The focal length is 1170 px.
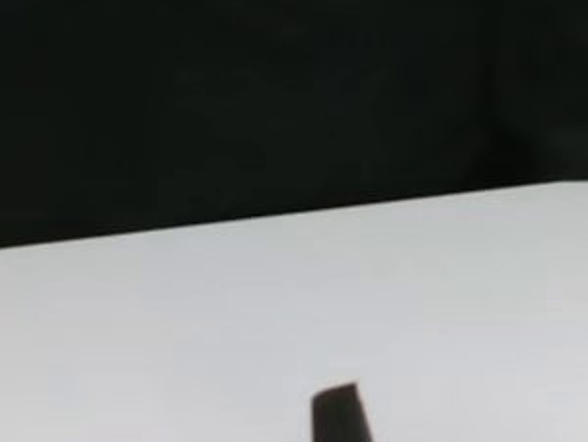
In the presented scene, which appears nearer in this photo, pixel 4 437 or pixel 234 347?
pixel 4 437

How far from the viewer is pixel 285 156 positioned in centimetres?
55.8

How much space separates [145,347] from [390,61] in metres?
0.198

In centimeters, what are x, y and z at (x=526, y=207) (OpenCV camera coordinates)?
(11.2, -0.7, 56.0)

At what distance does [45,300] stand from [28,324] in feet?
0.070

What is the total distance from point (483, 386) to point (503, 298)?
73 millimetres

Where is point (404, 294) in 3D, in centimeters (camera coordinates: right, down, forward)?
(4.4, 3.0, 47.0)

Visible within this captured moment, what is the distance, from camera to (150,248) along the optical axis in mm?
534

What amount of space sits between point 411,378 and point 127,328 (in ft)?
0.387

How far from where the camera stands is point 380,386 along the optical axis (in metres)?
0.400

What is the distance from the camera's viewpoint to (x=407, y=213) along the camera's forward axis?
0.563m

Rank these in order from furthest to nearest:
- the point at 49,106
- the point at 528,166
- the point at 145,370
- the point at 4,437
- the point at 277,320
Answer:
the point at 528,166
the point at 49,106
the point at 277,320
the point at 145,370
the point at 4,437

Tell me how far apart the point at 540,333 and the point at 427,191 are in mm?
173

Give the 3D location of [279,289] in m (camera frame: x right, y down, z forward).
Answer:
(-0.006, 0.028, 0.483)

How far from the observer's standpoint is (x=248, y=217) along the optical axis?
0.567 meters

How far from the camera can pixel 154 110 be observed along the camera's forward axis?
53.0 centimetres

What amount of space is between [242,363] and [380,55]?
0.193 metres

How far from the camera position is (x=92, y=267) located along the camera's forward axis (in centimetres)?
51.5

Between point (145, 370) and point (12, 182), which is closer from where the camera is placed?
point (145, 370)

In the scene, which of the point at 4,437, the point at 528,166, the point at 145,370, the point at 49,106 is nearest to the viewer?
the point at 4,437

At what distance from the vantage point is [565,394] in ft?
1.273

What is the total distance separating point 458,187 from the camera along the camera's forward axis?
0.599m

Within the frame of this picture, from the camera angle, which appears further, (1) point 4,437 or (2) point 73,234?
(2) point 73,234
